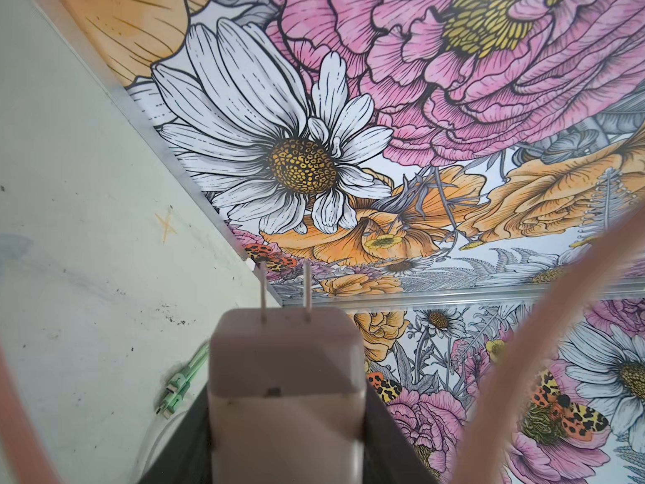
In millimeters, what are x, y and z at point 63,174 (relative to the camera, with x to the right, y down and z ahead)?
(-154, -37, 147)

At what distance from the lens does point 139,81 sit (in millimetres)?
226

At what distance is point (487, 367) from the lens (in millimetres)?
784

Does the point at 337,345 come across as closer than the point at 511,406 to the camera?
Yes

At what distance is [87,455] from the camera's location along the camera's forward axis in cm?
15.2

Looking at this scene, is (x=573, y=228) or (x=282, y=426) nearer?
(x=282, y=426)

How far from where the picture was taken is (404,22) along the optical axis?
0.716ft

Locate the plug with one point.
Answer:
(288, 382)

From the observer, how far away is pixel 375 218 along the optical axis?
0.466 m

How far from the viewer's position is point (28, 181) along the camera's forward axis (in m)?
0.127

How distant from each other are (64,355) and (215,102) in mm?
220

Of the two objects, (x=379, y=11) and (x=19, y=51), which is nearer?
(x=19, y=51)

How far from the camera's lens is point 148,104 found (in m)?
0.246

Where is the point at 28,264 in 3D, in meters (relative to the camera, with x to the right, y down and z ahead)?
(-0.150, 0.011, 0.125)

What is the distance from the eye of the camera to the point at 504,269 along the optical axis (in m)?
0.723

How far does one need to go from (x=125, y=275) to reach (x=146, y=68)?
0.164 meters

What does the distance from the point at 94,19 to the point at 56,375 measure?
228mm

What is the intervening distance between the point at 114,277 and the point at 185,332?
10.5 cm
